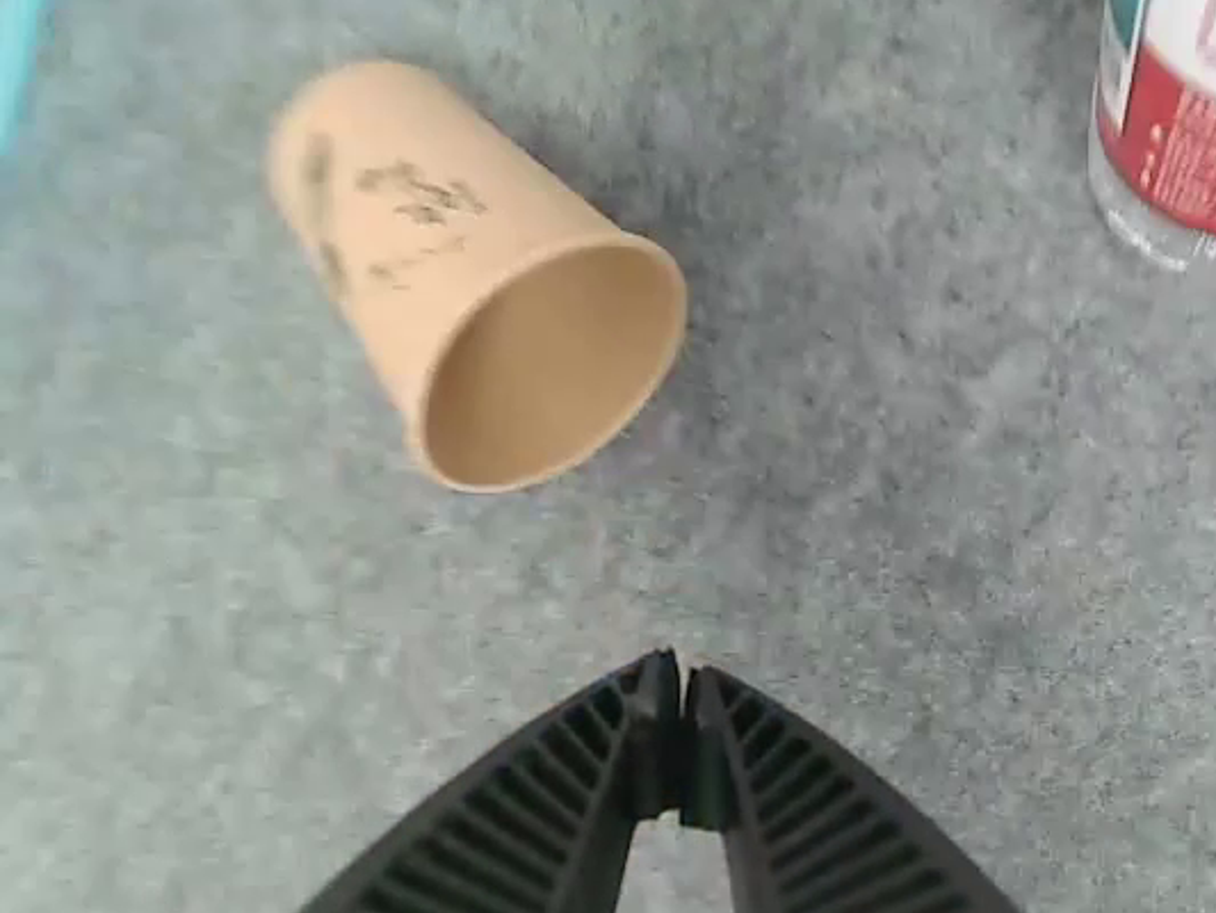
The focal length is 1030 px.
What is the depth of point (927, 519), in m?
0.250
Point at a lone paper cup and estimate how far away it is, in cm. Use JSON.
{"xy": [491, 281], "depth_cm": 20.4}
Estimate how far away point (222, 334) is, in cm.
31.4
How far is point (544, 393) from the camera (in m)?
0.270
